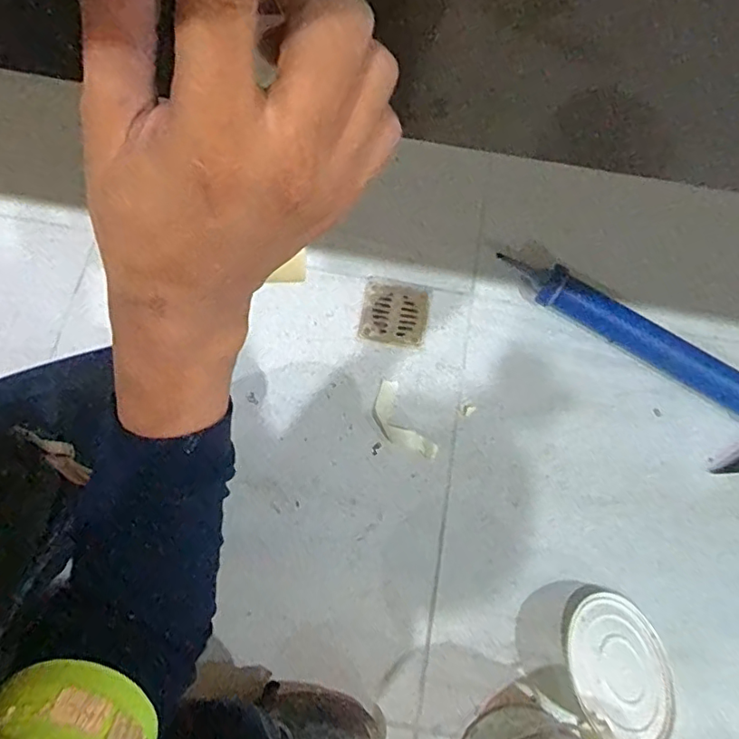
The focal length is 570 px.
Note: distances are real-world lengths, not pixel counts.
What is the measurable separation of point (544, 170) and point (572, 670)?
732 millimetres

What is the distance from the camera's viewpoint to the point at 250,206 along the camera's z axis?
185 millimetres

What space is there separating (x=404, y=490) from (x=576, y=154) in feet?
1.976

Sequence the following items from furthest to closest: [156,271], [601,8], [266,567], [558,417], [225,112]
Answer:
[558,417] → [266,567] → [601,8] → [156,271] → [225,112]

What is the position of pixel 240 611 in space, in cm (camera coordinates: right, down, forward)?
(-16.6, 31.2, 73.6)

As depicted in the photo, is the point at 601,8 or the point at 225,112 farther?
the point at 601,8

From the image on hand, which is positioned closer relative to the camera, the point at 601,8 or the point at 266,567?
the point at 601,8

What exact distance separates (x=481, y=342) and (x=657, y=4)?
25.80 inches

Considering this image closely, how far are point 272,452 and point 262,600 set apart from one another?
194 mm

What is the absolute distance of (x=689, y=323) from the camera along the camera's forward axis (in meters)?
0.877

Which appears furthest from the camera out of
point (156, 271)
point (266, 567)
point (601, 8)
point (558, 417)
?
point (558, 417)

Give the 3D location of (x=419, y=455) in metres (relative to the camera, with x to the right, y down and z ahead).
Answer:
(0.071, 0.122, 0.809)

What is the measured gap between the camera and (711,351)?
33.26 inches

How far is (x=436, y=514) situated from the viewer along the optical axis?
78.9cm

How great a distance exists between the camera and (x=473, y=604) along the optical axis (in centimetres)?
73.7

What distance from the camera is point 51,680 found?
0.932ft

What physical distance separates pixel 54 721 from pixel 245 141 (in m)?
0.277

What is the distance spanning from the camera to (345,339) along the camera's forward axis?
87.0 centimetres

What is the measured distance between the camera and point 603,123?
9.75 inches

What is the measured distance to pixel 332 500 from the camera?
0.792 metres

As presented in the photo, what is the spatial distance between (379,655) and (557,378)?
460 millimetres

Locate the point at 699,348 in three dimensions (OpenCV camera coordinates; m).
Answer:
(0.487, -0.031, 0.844)
